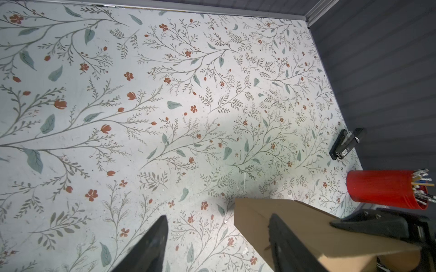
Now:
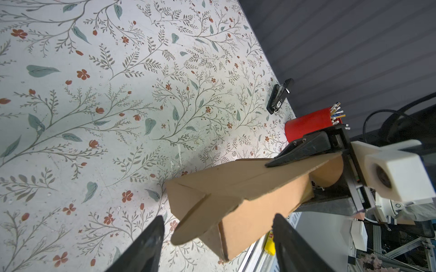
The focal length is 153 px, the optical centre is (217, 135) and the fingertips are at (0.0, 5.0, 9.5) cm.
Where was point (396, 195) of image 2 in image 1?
out of view
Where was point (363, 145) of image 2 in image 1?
out of view
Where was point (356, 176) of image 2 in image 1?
out of view
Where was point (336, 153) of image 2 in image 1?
[414, 246]
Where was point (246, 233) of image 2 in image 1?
out of view
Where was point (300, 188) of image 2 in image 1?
[364, 261]
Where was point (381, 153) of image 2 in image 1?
out of view
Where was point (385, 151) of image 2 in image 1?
out of view
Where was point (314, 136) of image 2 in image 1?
[391, 218]
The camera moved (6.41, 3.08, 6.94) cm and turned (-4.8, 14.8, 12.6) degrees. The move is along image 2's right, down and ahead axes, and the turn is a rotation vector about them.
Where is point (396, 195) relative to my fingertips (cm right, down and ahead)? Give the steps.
Match in image 1: out of view, so can't triangulate
Depth by eye ~ 11.8 cm
Right of the camera ~ 13.9 cm
Down from the camera ~ 4.3 cm
Offset = (right, down, depth) - fingertips = (13.9, 4.3, 11.8) - (0.0, 5.0, 9.5) = (13.9, -0.7, 2.3) cm
Is that point where the fingertips would close? no
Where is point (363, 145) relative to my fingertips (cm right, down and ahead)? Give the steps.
Match in image 1: out of view, so can't triangulate
Depth by eye ~ 16.2 cm
Right of the camera = (x - centre x) * depth / focal length = (363 - 217) * 16.2 / 153 = 15.5 cm
Down from the camera = (y - centre y) * depth / focal length = (145 - 135) * 16.2 / 153 = 1.1 cm
Offset = (right, down, depth) - fingertips = (15.5, 1.1, 16.2) - (0.0, 5.0, 9.5) = (15.5, -3.9, 6.7) cm
Is that point where the fingertips would close? no
